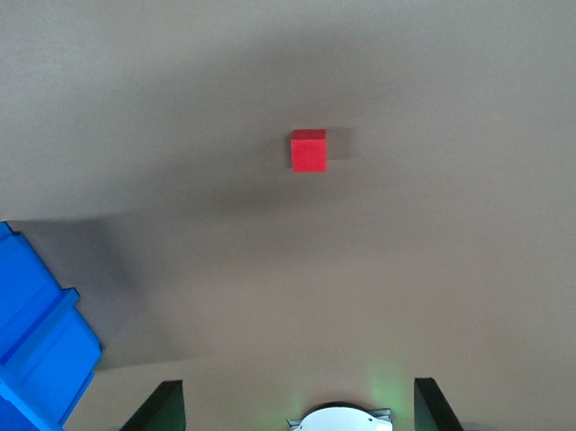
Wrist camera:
With pixel columns counted from the left edge, is the centre column minus the blue bin at (51, 350)'s column positive or negative?
Positive.

Of left or right, which half of the picture lacks the part of the blue bin at (51, 350)?
Right.

